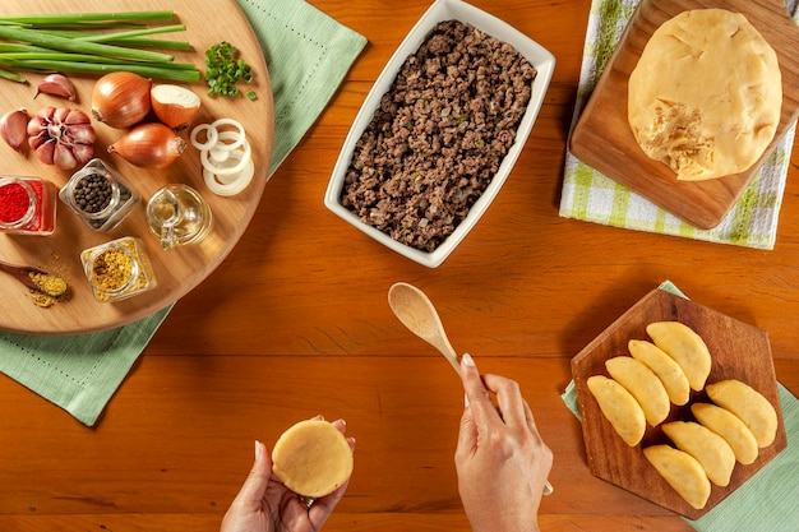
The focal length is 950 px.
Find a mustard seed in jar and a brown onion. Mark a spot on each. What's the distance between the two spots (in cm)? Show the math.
Mustard seed in jar: at (118, 269), depth ≈ 91.1 cm
Brown onion: at (149, 146), depth ≈ 90.1 cm
Offset across the image ≈ 12.3 cm
Depth offset = 91.1 - 90.1 = 1.0 cm
Total distance = sqrt(offset across the image^2 + depth offset^2) = sqrt(12.3^2 + 1.0^2) = 12.3 cm
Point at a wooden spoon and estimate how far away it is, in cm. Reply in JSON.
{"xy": [426, 327], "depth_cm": 95.4}
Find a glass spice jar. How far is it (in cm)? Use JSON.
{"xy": [98, 195], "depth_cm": 90.0}
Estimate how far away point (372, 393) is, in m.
1.003
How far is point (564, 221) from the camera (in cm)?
98.8
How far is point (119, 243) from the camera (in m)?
0.913
